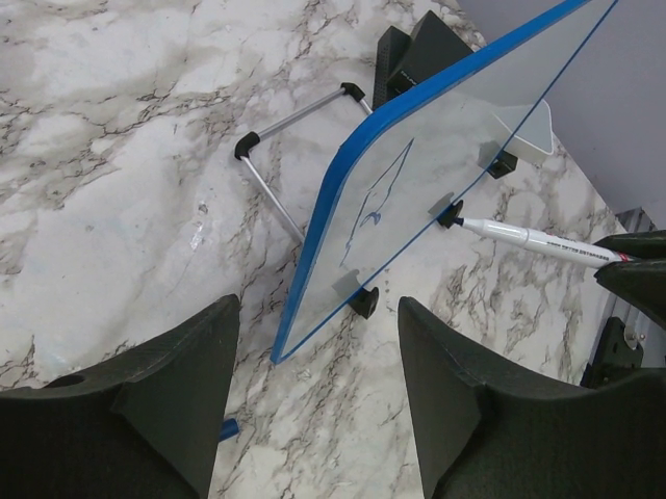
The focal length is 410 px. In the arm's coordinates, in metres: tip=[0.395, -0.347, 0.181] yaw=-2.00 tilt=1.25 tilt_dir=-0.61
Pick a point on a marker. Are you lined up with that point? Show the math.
Marker: at (537, 241)
Where the gripper would land, going straight down: (218, 347)
Gap right in the image ≈ 0.096 m
Gap up in the image ≈ 0.034 m
Image right, in the arm's axes = (cos(yaw), sin(yaw)) = (cos(-2.00), sin(-2.00)) = (-0.416, -0.909)
Image up, in the arm's axes = (-sin(yaw), cos(yaw)) = (0.909, -0.416)
Move = gap right * image right + gap up * image up = 0.096 * (-0.416, -0.909) + 0.034 * (0.909, -0.416) = (-0.009, -0.101) m
Goal = tip + move = (0.395, -0.347) + (-0.009, -0.101) = (0.386, -0.448) m
Length of the move = sqrt((-0.009)^2 + (-0.101)^2) = 0.101 m
Lined up (within 0.02 m)? 0.101 >= 0.02, so no
